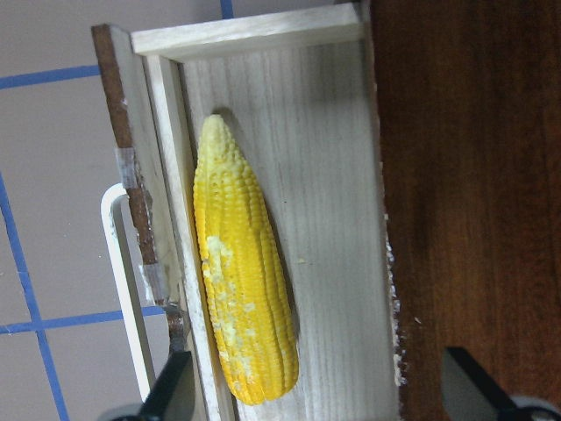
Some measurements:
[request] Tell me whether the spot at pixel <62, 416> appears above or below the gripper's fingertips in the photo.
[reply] The spot at pixel <62, 416> appears below the gripper's fingertips in the photo.
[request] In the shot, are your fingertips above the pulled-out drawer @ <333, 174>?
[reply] No.
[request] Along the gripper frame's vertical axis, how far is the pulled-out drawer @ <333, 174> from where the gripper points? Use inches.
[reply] Shift 3 in up.
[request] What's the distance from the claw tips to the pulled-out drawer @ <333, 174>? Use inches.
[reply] About 6 in straight-line.
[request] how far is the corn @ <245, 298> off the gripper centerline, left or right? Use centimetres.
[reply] Looks like 4 cm to the left.
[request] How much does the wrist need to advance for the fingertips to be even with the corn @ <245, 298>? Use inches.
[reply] Roughly 4 in ahead of the tips.
